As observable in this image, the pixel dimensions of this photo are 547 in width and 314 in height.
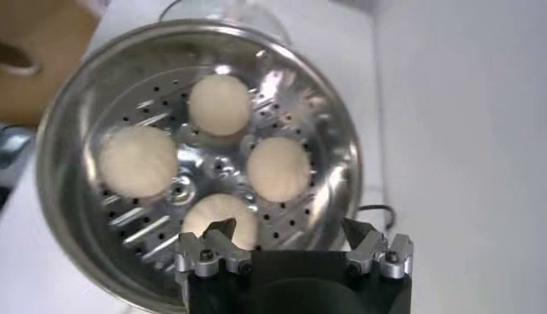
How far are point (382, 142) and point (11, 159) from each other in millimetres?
1083

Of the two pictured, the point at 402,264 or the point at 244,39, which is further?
the point at 244,39

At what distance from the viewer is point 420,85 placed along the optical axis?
0.526 meters

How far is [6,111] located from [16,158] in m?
0.402

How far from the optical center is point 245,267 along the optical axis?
148 mm

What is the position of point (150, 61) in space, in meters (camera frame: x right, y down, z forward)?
(-0.147, -0.113, 0.324)

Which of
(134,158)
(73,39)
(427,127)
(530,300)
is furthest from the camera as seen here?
(73,39)

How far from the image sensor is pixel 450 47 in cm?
46.8

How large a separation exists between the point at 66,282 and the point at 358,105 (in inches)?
23.57

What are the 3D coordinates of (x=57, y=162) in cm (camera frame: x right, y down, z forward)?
(-18.7, 0.4, 23.7)

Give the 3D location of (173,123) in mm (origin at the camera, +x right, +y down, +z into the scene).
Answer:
(-123, -42, 335)

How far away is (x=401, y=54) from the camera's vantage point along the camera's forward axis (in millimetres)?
606

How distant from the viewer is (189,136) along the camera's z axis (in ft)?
1.093

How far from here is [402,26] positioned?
2.034 ft

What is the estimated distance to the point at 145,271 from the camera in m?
0.267

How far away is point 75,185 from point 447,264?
1.542 feet

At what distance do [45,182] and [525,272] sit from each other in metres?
0.468

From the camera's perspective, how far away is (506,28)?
378mm

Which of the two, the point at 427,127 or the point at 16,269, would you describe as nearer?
the point at 16,269

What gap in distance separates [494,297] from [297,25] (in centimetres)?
62.0

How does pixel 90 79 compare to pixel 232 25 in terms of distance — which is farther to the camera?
pixel 232 25

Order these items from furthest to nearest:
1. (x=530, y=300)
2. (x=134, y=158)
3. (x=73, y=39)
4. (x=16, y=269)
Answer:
1. (x=73, y=39)
2. (x=16, y=269)
3. (x=530, y=300)
4. (x=134, y=158)

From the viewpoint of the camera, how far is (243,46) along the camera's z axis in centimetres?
34.1
